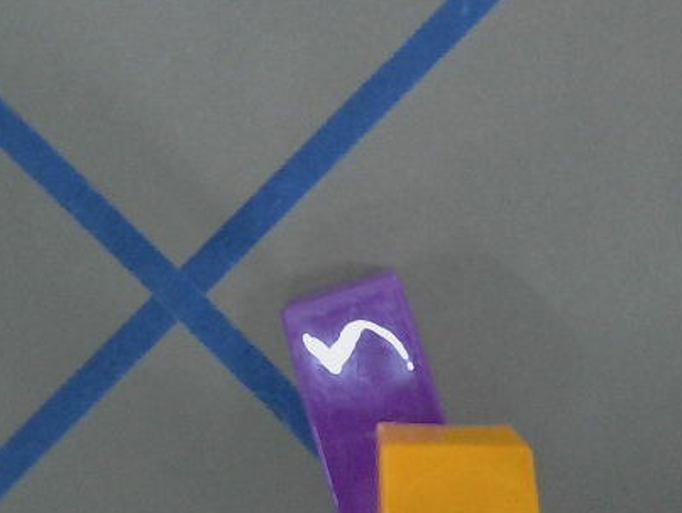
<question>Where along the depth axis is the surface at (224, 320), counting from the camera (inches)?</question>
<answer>About 8.4 in from the camera.</answer>
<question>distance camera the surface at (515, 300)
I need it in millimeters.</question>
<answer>The depth is 212 mm.</answer>
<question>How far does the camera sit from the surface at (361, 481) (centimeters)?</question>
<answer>I'd estimate 18.8 cm.</answer>
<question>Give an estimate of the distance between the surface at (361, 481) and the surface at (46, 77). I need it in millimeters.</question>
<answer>134 mm</answer>
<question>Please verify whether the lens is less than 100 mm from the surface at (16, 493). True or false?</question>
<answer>False.</answer>
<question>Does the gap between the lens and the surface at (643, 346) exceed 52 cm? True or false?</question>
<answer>False.</answer>
